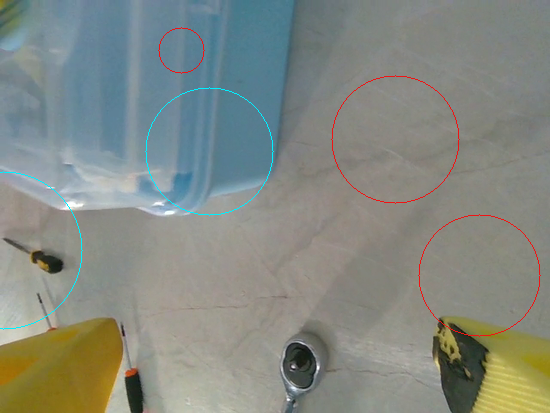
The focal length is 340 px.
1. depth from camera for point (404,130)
Somewhere near 0.170m.
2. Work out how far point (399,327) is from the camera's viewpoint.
Close to 0.184m.
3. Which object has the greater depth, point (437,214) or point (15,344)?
Point (437,214), it's more distant.
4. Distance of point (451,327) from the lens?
About 0.084m.
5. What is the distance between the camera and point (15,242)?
About 0.467m from the camera.
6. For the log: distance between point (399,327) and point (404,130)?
Roughly 0.106m.
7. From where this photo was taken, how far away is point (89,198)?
That's 0.148m.
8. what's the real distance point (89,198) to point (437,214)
I get 0.163m.
